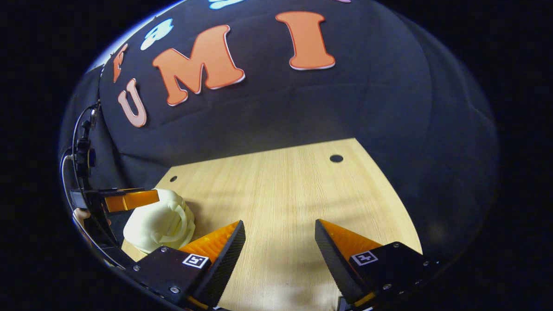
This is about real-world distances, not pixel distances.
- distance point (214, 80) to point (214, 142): 13.0 in.
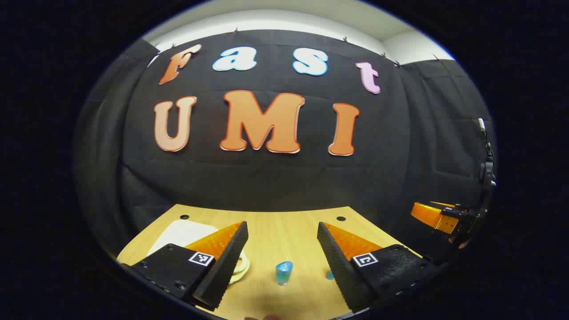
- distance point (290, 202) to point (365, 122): 23.8 in.
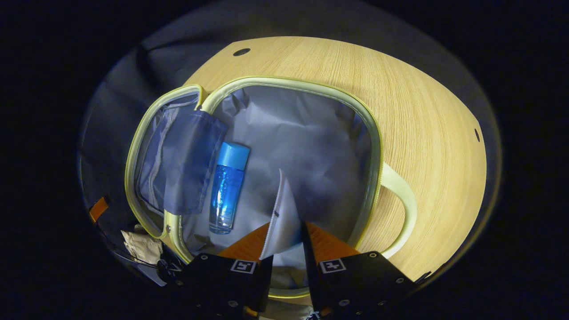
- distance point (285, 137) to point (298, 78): 6.0 in.
